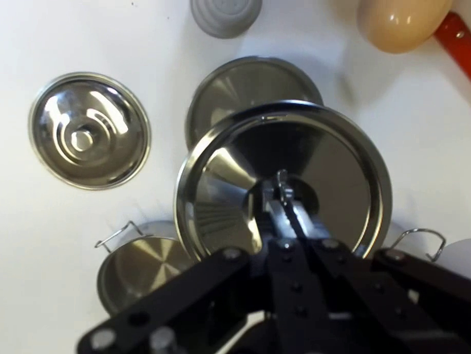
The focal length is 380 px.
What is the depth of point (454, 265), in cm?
30.8
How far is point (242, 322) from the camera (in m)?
0.126
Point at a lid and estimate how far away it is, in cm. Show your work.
Position in the image: (89, 126)
Edge pixels: (46, 87), (134, 174)
Apparent size = sqrt((134 - 46)^2 + (174 - 87)^2) = 124 px
Actual size ≈ 8.9 cm
Depth = focal length * actual size / apparent size = 380 * 8.9 / 124 = 27.3 cm
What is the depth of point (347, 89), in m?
0.274
